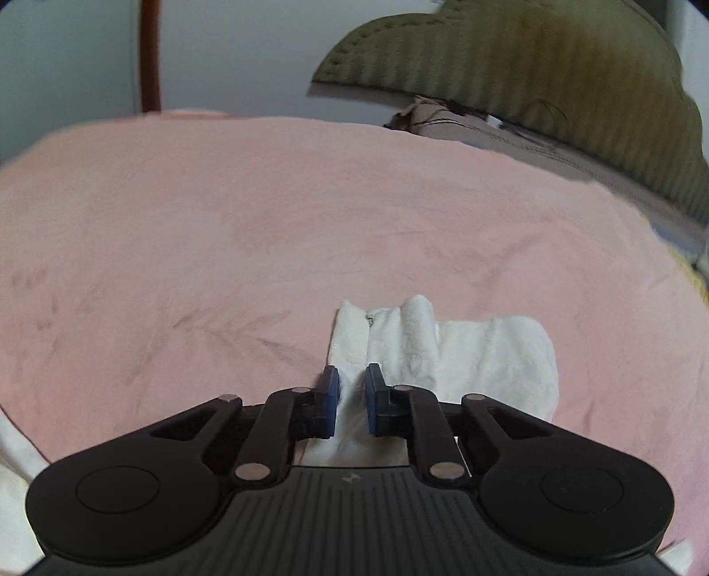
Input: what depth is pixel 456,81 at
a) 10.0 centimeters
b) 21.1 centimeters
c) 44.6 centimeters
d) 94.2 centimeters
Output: d)
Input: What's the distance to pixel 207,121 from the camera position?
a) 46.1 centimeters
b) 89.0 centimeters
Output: a)
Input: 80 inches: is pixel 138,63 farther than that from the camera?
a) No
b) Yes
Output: a)
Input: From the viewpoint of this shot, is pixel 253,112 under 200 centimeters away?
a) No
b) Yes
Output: b)
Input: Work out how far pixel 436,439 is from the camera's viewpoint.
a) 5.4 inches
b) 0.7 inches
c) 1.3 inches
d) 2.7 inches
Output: d)
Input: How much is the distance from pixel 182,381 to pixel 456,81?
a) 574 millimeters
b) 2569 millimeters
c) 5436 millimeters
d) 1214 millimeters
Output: d)
